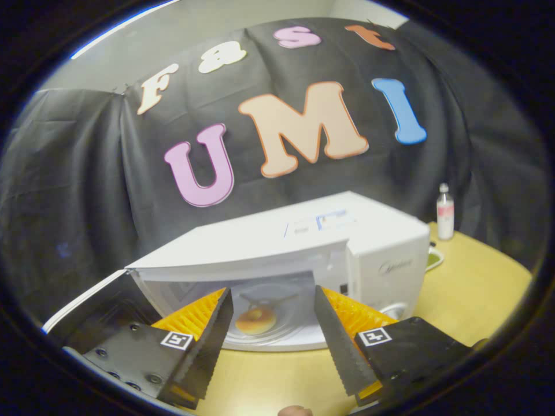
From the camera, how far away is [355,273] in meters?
0.146

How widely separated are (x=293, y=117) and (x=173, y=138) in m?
0.489

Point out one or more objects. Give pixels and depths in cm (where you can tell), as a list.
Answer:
- round golden bun (255, 319): 28.5 cm
- white microwave oven (306, 242): 18.3 cm
- small bottle (444, 212)

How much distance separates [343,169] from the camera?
21.70 inches

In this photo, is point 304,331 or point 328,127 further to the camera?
point 328,127

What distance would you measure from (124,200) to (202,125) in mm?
625

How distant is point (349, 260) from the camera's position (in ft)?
0.507

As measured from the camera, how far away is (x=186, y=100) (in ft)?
1.886

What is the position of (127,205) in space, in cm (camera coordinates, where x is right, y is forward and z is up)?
(-79.8, 74.7, 1.7)

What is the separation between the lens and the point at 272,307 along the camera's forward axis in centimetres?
31.6

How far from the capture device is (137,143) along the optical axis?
0.649 meters

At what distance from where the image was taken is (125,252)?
660 mm

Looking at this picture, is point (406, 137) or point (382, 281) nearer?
point (382, 281)

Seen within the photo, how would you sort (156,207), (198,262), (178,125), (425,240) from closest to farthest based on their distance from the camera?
(425,240)
(198,262)
(178,125)
(156,207)

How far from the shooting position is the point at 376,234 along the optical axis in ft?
0.506

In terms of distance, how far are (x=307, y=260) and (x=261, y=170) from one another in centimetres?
47.5

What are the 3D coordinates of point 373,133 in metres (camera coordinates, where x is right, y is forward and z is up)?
(0.319, 0.506, 0.279)

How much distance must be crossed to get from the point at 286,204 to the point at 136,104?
0.992m
